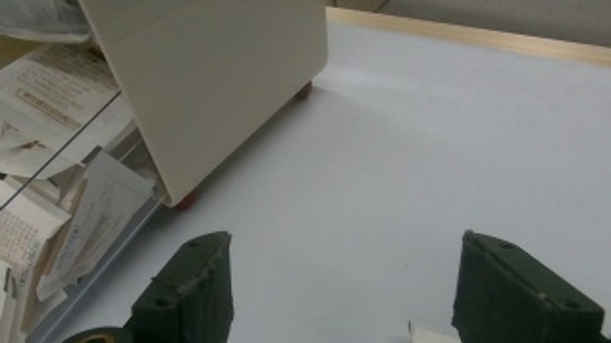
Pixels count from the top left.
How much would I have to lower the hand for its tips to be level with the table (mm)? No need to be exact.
76
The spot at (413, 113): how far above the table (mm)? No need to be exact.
0
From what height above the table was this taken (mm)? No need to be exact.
166
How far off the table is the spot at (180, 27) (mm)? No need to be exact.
92
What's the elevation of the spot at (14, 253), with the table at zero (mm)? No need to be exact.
43
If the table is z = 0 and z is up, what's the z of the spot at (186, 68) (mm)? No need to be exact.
76
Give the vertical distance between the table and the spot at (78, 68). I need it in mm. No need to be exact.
81
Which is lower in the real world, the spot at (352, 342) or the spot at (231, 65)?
spot at (352, 342)
